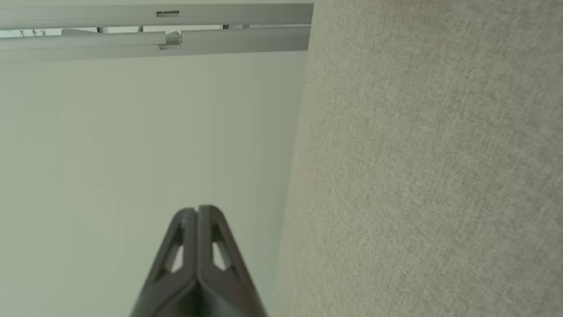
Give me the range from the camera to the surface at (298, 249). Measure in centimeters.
Looks like 42.3 centimeters.

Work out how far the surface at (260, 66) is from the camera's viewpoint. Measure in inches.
It's roughly 28.0 inches from the lens.

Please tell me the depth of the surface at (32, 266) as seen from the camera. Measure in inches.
About 29.5 inches from the camera.

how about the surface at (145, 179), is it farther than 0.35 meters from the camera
yes

